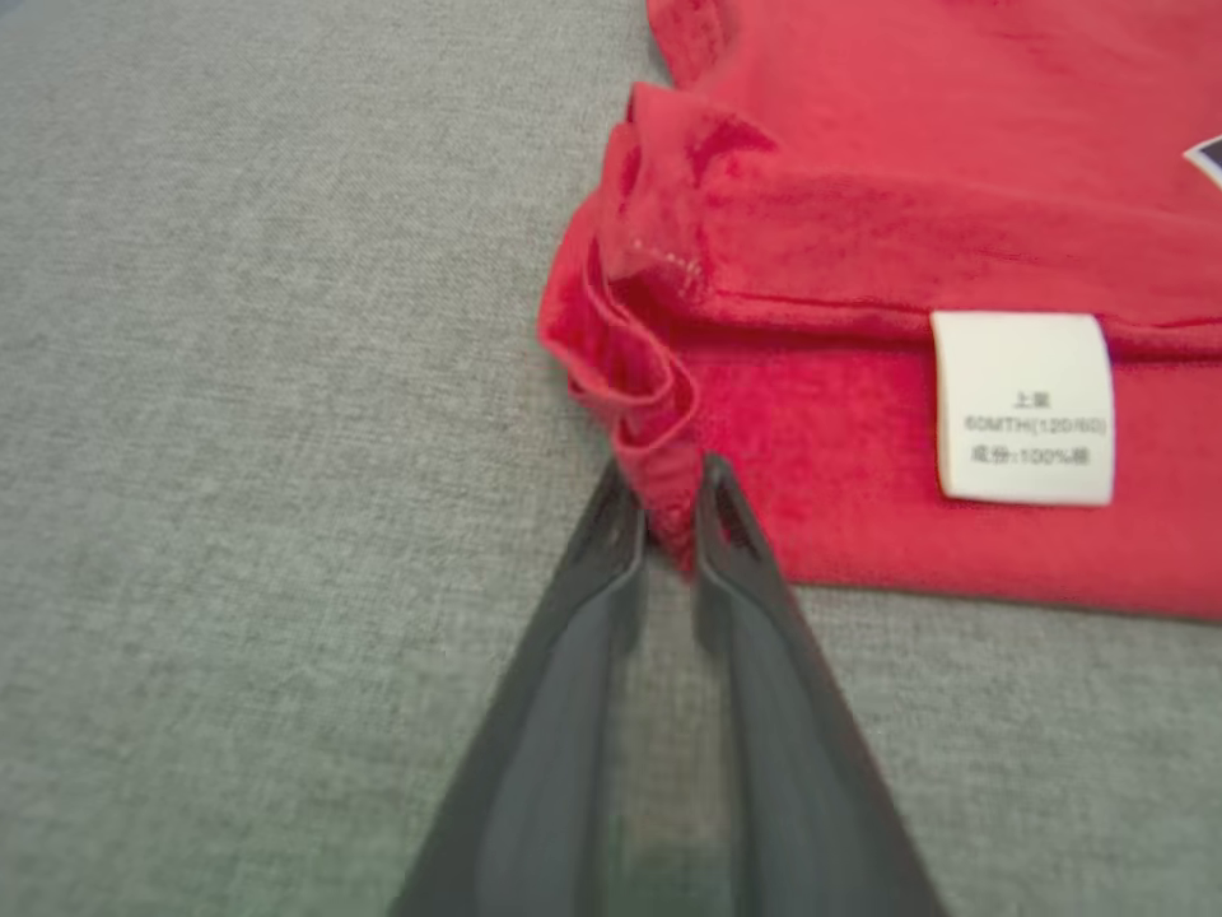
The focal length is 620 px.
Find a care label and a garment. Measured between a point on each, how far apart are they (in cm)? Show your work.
Care label: at (1025, 371), depth ≈ 9.7 cm
Garment: at (895, 122), depth ≈ 15.6 cm
Gap across the image ≈ 6.8 cm
Depth gap = 15.6 − 9.7 = 5.9 cm
Straight-line distance = √(gap across the image² + depth gap²) = √(6.8² + 5.9²) = 9.0 cm
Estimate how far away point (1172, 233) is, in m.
0.114
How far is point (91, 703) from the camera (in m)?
0.080
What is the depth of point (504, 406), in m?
0.105
